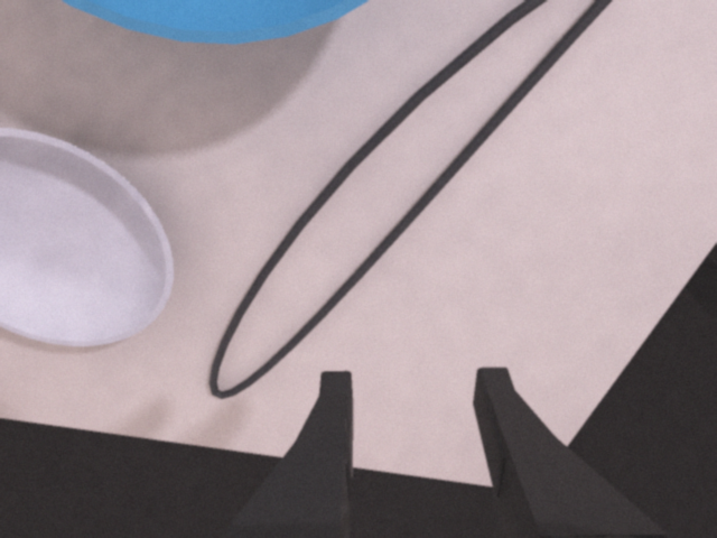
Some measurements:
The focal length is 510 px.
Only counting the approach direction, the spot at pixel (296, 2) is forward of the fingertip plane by 2.6 in.
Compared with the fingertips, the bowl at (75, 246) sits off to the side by 5.6 in to the left.
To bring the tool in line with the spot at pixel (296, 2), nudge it left.
